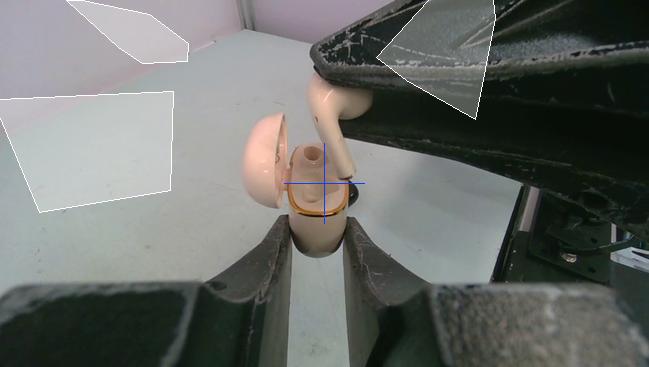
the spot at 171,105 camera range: 57.4 cm
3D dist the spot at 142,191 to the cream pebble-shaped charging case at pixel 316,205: 38.4 cm
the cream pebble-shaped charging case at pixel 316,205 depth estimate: 11.6 cm
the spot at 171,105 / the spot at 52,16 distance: 21.6 cm
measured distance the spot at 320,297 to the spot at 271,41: 65.4 cm
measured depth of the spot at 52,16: 52.0 cm
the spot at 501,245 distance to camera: 34.9 cm
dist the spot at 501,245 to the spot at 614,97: 32.2 cm
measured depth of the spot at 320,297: 31.0 cm
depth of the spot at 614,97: 6.5 cm
